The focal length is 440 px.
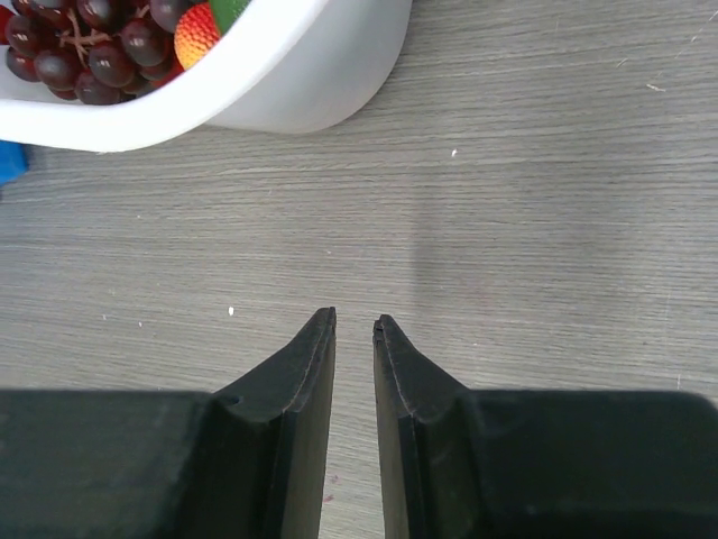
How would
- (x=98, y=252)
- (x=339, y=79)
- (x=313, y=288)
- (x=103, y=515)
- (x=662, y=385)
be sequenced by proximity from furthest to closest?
(x=98, y=252) > (x=313, y=288) > (x=662, y=385) > (x=339, y=79) > (x=103, y=515)

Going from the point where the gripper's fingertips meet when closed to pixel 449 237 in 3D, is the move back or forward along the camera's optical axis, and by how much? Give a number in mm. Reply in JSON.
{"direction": "forward", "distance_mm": 91}

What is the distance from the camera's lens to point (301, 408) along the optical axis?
2.88 inches

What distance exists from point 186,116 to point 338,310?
0.552 ft

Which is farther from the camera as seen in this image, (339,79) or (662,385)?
(662,385)

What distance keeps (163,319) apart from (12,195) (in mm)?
166

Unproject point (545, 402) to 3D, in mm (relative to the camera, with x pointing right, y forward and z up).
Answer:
(15, 35, -11)

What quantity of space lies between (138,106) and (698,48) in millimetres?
232

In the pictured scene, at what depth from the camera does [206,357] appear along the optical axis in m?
0.30

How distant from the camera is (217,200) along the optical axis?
28.4cm

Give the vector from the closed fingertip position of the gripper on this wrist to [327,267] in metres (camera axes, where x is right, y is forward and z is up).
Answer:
(-0.018, 0.116, 0.019)

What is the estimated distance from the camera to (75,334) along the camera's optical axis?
13.39 inches

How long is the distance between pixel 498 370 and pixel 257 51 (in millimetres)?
201

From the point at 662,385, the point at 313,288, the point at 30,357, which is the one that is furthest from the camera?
the point at 30,357

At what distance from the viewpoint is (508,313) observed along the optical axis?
236 mm

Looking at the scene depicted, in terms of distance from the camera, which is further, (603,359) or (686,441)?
(603,359)

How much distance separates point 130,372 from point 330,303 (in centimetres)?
17.4

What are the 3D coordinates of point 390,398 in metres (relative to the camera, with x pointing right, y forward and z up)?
(0.005, 0.080, -0.023)

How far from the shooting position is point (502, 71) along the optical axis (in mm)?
221

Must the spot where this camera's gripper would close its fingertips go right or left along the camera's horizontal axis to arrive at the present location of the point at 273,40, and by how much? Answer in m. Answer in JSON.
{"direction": "left", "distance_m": 0.018}

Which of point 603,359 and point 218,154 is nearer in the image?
point 603,359

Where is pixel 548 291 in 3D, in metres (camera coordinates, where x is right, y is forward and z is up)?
(0.098, 0.228, -0.012)

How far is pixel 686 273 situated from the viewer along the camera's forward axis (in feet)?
0.68

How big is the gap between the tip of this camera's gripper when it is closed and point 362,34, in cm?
10.8

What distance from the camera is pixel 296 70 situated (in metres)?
0.14

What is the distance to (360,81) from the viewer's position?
0.658ft

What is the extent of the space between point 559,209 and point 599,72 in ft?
0.22
